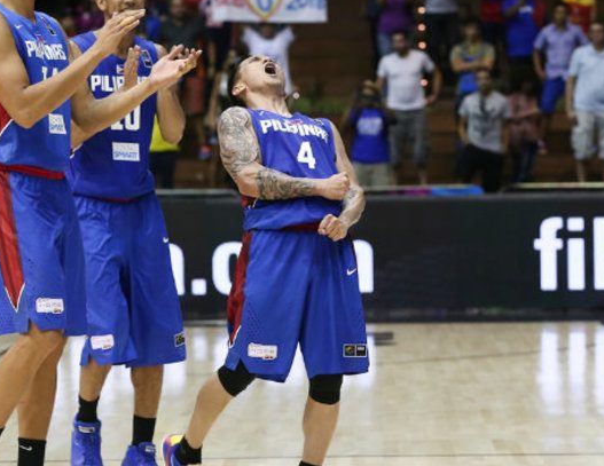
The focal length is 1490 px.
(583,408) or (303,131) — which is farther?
(583,408)

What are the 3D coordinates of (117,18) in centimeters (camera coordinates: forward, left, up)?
(608, 76, 88)

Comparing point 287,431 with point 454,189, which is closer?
point 287,431

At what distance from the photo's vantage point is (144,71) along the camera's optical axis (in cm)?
746

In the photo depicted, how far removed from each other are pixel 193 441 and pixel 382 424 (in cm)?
240

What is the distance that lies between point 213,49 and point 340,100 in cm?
309

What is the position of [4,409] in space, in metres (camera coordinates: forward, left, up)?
(6.18, 1.24, -0.73)

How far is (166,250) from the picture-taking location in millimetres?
7338

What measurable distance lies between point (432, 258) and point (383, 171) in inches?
138

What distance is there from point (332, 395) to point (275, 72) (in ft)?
4.98

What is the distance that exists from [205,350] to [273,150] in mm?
6006

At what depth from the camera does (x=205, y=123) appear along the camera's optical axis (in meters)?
20.5

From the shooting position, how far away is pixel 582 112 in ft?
61.8

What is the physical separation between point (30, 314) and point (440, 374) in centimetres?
529

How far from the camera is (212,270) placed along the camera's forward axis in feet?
47.2

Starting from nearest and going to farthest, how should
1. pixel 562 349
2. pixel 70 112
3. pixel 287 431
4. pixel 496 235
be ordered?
pixel 70 112 < pixel 287 431 < pixel 562 349 < pixel 496 235

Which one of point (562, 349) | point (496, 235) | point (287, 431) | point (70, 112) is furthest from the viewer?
point (496, 235)

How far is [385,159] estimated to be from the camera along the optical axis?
17.6m

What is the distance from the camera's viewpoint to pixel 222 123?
6.64 metres

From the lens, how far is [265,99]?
6.77 metres

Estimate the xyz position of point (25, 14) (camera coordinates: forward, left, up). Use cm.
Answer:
(639, 119, 94)

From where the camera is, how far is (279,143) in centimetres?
659

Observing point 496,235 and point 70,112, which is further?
point 496,235
